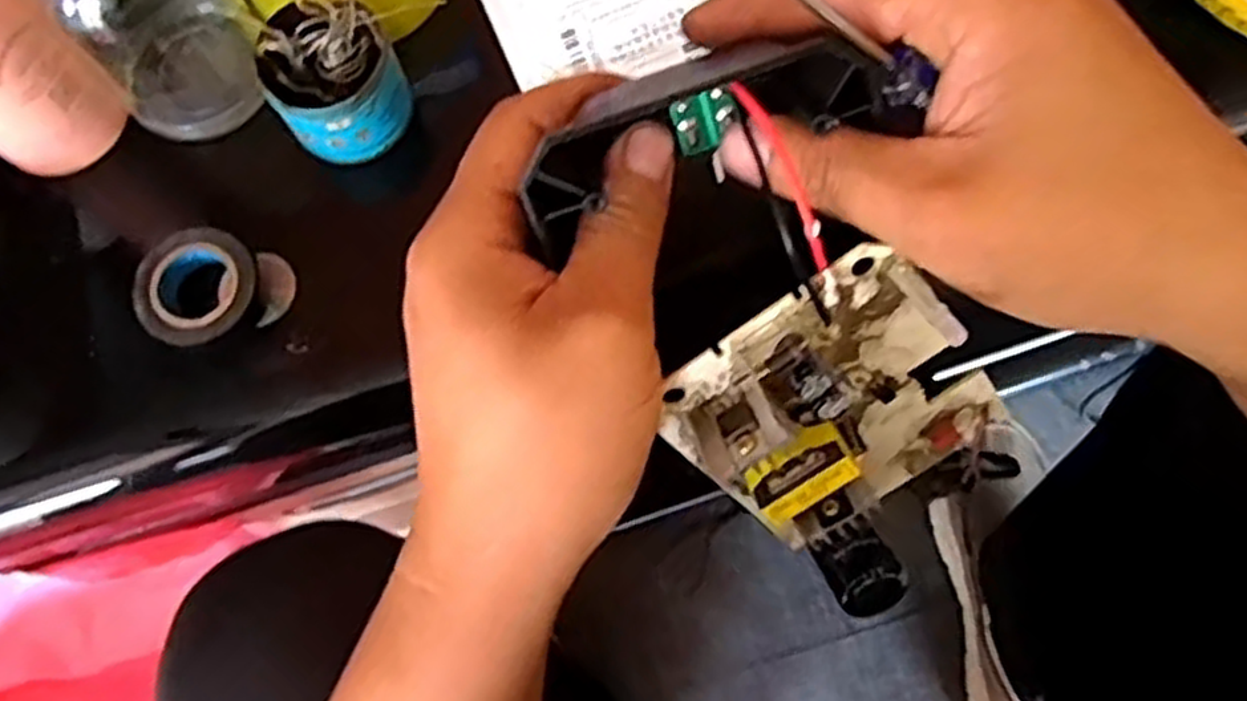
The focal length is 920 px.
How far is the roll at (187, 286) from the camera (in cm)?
40.9
